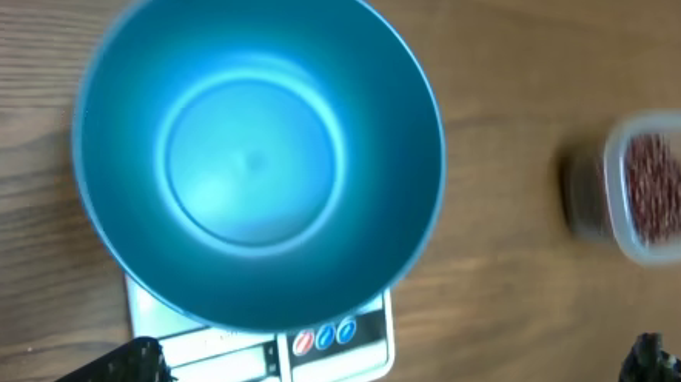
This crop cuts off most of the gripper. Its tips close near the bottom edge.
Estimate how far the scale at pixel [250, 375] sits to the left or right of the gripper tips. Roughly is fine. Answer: 9 cm left.
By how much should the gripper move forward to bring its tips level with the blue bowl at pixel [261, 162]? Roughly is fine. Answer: 19 cm.
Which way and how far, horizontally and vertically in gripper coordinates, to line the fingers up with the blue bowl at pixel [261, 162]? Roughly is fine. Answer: 8 cm left, then 4 cm down.
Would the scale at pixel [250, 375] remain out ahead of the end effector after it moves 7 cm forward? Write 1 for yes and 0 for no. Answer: 1
